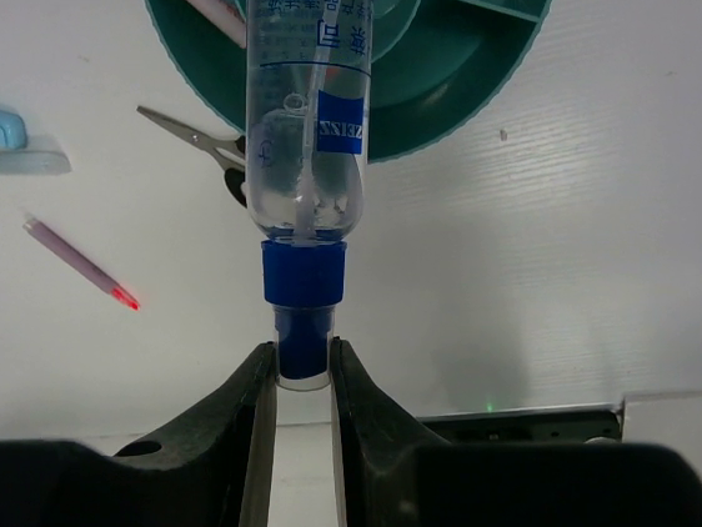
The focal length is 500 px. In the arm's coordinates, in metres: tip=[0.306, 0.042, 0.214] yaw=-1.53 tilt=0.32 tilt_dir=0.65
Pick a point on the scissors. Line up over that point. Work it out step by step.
Scissors: at (201, 140)
Where the gripper would land: (304, 351)
Error right in the image ≈ -0.108 m
Error up in the image ≈ -0.003 m
Image right, in the arm's axes = (cos(yaw), sin(yaw)) = (cos(-1.53), sin(-1.53)) = (0.041, -0.999)
Image up, in the arm's axes = (-sin(yaw), cos(yaw)) = (0.999, 0.041)
Move = error right · image right + error up · image up = -0.108 · (0.041, -0.999) + (-0.003) · (0.999, 0.041) = (-0.007, 0.108) m
New position = tip + move = (0.306, 0.042) + (-0.007, 0.108) = (0.299, 0.150) m
Length of the move = √((-0.007)² + 0.108²) = 0.108 m
Lined up before moving (within 0.02 m)? 0.108 ≥ 0.02, so no
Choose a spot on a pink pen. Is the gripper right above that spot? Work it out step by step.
Pink pen: at (40, 232)
Where the gripper would land: (304, 351)
Error right in the image ≈ -0.249 m
Error up in the image ≈ -0.079 m, after correcting for the viewing angle (in raw pixels, the point is above the landing spot)
Image right, in the arm's axes = (cos(yaw), sin(yaw)) = (cos(-1.53), sin(-1.53)) = (0.041, -0.999)
Image up, in the arm's axes = (-sin(yaw), cos(yaw)) = (0.999, 0.041)
Move = error right · image right + error up · image up = -0.249 · (0.041, -0.999) + (-0.079) · (0.999, 0.041) = (-0.089, 0.246) m
New position = tip + move = (0.306, 0.042) + (-0.089, 0.246) = (0.217, 0.288) m
Length of the move = √((-0.089)² + 0.246²) = 0.262 m
Lined up (within 0.02 m)? 0.262 ≥ 0.02, so no
